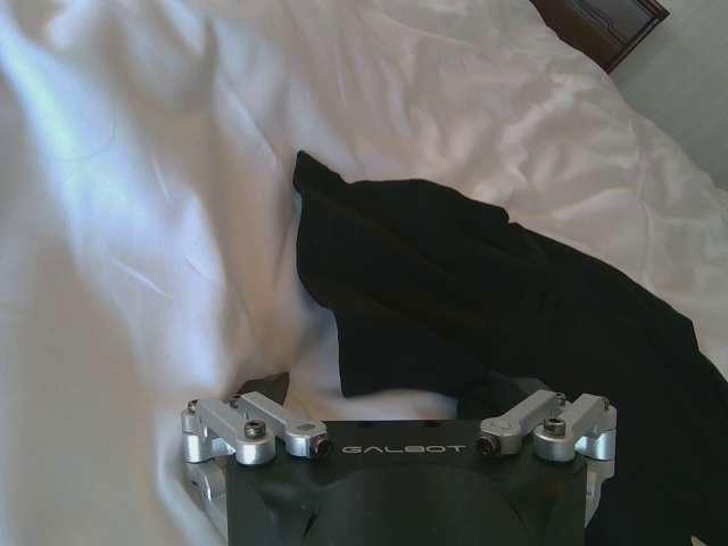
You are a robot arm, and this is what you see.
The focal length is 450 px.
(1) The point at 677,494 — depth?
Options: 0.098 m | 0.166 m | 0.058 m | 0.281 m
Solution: 0.281 m
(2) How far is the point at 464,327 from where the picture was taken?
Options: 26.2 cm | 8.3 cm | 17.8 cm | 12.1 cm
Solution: 26.2 cm
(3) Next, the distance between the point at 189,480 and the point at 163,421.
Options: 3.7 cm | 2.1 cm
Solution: 2.1 cm
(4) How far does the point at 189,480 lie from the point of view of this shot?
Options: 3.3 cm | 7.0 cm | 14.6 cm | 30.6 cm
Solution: 14.6 cm
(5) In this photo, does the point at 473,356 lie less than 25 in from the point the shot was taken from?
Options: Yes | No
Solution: Yes
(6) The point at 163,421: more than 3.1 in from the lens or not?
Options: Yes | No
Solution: Yes
